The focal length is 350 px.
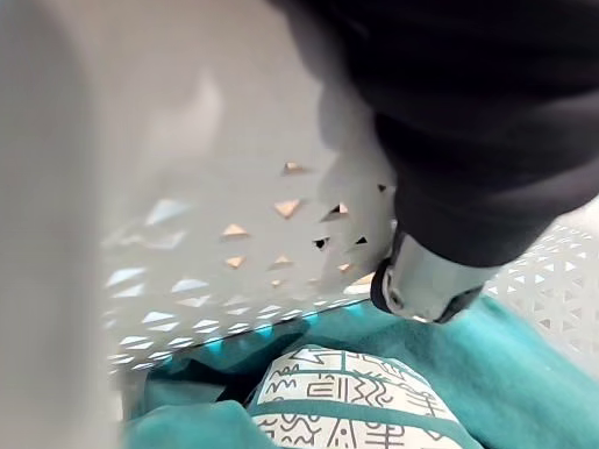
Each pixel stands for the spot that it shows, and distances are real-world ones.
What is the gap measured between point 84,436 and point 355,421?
7.9 centimetres

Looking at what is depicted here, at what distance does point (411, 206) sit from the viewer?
0.072 m

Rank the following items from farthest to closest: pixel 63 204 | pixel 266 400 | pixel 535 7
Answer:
pixel 266 400
pixel 63 204
pixel 535 7

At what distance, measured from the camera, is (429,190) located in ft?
0.211

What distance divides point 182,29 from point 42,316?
2.20 inches

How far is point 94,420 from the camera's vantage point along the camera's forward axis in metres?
0.088

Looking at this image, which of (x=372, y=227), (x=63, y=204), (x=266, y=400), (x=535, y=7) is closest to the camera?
(x=535, y=7)

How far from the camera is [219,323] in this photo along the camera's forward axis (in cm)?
12.6

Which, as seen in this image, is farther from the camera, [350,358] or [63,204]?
[350,358]

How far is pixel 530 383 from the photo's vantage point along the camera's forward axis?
13.5cm

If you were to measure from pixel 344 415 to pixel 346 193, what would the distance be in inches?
3.36

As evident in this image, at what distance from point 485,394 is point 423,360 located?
26 mm

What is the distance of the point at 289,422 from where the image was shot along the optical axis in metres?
0.119

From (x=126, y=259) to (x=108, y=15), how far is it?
0.046 meters

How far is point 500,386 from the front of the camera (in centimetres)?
13.4

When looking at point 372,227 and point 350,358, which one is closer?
point 372,227

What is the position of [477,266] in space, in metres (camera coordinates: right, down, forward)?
(0.040, 0.010, 0.079)

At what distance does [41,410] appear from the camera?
0.068 metres

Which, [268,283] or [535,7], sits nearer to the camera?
[535,7]

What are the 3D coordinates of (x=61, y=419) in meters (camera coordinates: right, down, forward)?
(-0.048, 0.040, 0.074)

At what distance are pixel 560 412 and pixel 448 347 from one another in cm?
4.4

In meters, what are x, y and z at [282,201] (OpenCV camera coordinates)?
(-0.004, -0.005, 0.072)

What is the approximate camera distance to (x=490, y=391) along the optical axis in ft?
0.440
